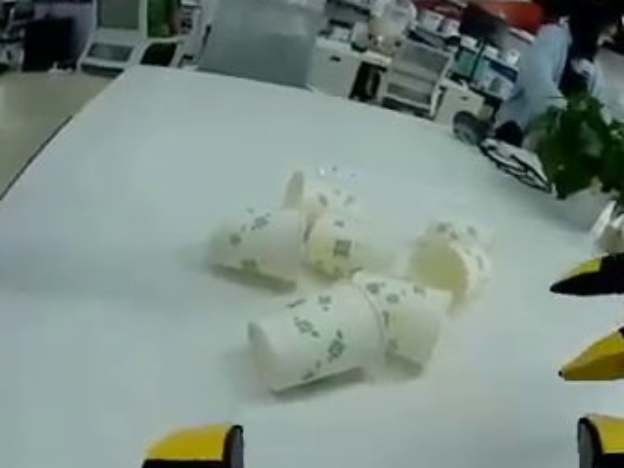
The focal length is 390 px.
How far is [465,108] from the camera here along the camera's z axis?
3154mm

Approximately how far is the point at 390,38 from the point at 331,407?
4203 millimetres

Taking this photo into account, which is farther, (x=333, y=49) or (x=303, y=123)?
(x=333, y=49)

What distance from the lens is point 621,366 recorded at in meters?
0.176

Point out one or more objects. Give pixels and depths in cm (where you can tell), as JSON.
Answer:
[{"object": "white tabletop", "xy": [49, 301]}, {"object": "large cup", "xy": [309, 338], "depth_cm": 26.2}, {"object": "paper cups", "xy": [346, 292], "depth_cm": 28.7}]

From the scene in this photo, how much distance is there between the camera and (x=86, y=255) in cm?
34.3

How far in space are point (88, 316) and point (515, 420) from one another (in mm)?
377

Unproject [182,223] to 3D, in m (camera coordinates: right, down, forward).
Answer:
(-0.147, -0.012, 0.427)

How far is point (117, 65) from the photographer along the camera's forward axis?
1.703 m

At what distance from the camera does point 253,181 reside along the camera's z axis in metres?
0.553

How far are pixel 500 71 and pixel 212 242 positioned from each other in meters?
5.728

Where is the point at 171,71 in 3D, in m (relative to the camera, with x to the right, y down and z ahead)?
(-0.423, -0.452, 1.009)

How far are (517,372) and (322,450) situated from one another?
0.222m

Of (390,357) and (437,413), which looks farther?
(390,357)

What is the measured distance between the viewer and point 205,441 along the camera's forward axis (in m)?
0.093

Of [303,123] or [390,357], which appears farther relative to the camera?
[303,123]

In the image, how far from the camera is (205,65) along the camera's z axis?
1.402 meters

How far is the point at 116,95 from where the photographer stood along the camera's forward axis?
2.431 feet
